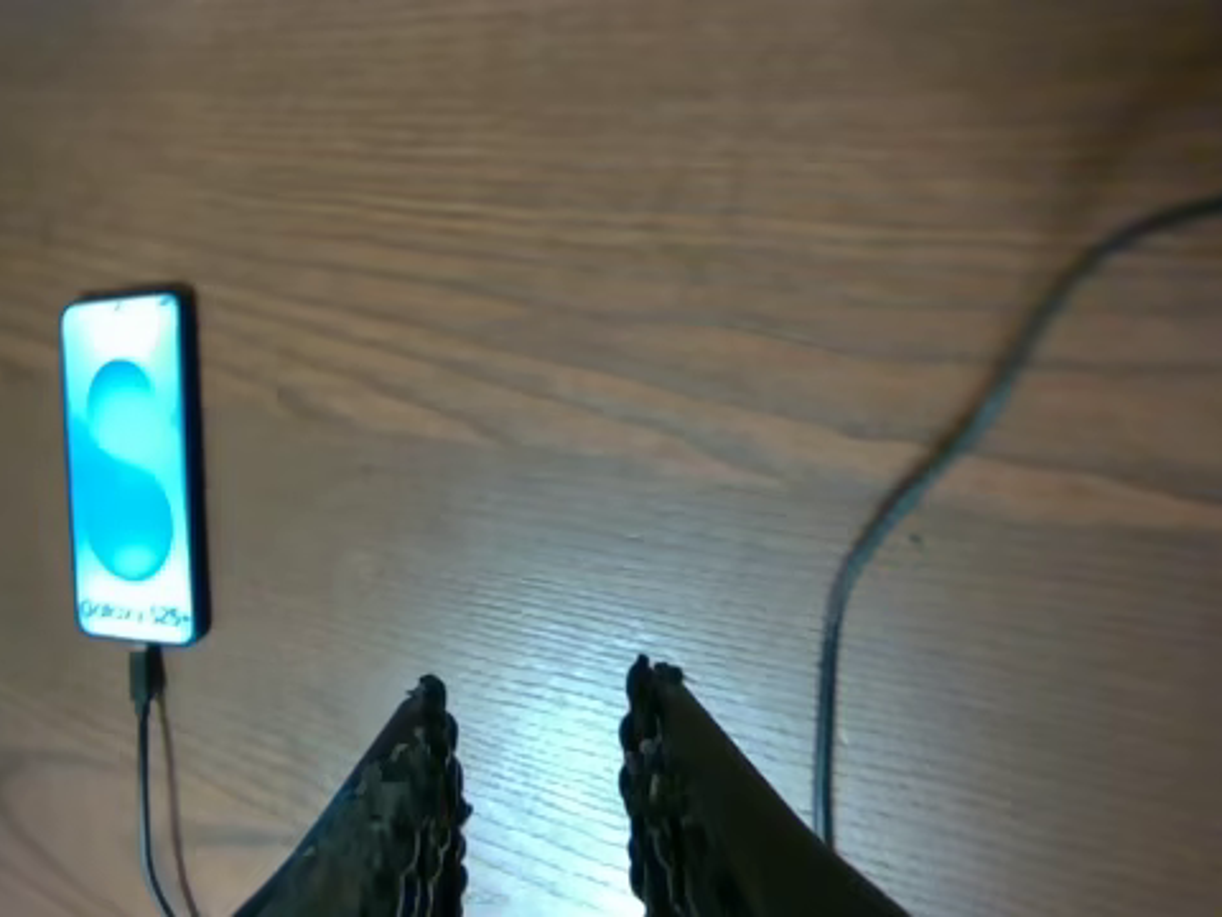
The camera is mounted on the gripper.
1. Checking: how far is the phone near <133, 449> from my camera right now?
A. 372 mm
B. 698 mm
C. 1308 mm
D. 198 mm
A.
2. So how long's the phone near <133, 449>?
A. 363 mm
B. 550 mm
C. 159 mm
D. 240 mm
C.
